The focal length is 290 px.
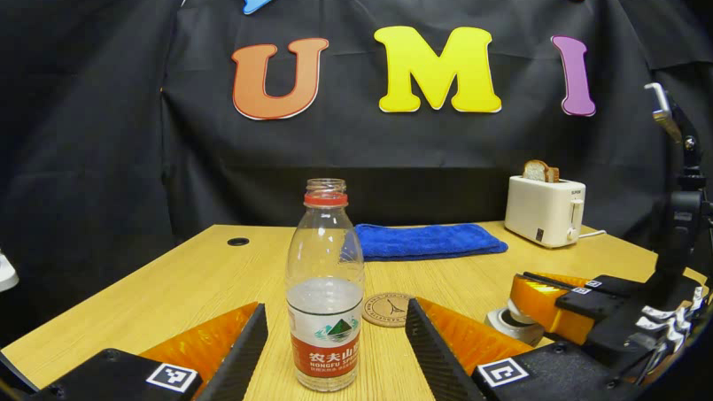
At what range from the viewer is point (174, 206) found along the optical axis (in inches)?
28.62

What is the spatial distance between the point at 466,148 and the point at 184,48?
92.5 centimetres

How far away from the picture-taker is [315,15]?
26.02 inches

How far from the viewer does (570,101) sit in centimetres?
59.1

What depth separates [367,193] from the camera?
2.385ft

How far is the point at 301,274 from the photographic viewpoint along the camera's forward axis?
0.549 feet

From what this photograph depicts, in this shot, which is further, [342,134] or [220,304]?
[342,134]

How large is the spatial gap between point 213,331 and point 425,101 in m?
0.71

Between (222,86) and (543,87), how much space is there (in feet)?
3.08

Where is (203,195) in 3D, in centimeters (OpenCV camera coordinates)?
(-46.0, -1.4, 75.6)

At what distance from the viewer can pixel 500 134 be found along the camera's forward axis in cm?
67.1

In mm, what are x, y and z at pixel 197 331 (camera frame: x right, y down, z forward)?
(-73, 72, 104)

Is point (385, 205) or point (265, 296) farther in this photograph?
point (385, 205)

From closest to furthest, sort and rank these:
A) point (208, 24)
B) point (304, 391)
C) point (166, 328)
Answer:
point (304, 391) → point (166, 328) → point (208, 24)

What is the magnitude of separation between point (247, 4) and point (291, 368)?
41.99 inches

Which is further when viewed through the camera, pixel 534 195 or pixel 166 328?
pixel 534 195

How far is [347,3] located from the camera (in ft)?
2.11

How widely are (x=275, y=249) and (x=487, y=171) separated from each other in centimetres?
57.7

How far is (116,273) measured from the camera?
1.740 feet

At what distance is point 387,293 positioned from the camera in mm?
389

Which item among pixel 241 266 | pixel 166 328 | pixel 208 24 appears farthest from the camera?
pixel 208 24

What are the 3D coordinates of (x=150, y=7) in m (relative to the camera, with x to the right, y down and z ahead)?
(-0.651, -0.699, 0.494)

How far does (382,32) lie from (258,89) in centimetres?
39.4
